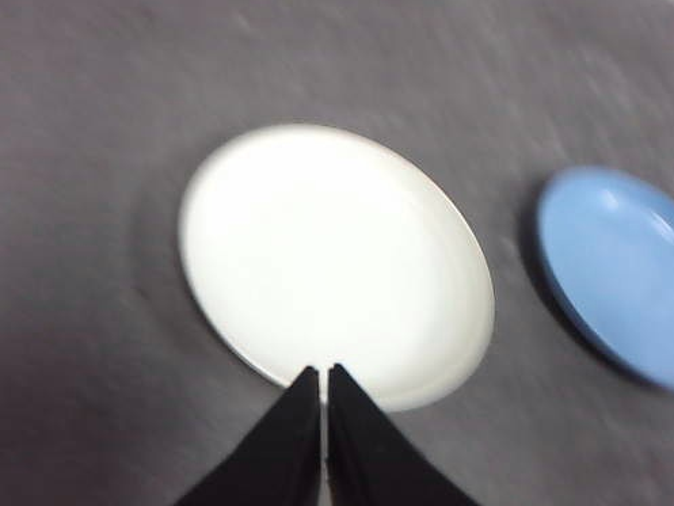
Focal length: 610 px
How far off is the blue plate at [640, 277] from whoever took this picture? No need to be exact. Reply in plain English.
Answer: It's roughly 0.51m from the lens.
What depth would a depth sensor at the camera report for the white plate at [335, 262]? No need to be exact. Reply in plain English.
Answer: About 0.40m from the camera.
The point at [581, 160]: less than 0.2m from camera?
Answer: no
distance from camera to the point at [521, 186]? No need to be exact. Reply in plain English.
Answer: Roughly 0.52m from the viewpoint.
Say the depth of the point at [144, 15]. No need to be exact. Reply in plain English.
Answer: I'd estimate 0.46m.
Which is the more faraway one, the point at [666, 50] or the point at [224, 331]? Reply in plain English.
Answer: It would be the point at [666, 50].
